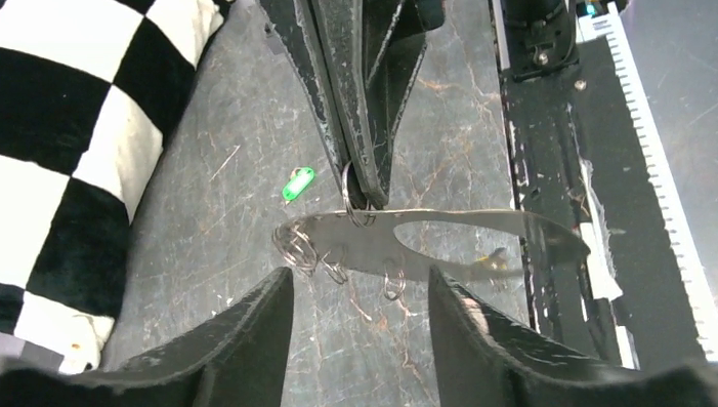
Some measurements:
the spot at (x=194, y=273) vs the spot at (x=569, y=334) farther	The spot at (x=194, y=273)
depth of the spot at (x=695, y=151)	380 mm
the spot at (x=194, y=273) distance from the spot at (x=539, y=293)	412 mm
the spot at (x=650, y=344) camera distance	323 mm
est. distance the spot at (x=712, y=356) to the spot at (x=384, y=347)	253 mm
